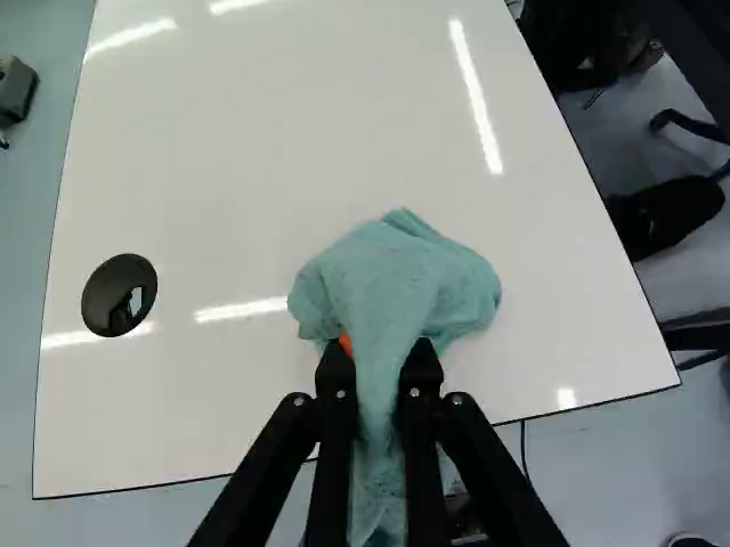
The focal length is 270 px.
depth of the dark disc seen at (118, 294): 10.8 in
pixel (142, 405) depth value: 9.8 in
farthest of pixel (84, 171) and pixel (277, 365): Pixel (84, 171)
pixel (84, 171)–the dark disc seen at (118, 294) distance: 6.9 in
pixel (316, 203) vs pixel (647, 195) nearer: Pixel (316, 203)
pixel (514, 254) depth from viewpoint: 10.2 in
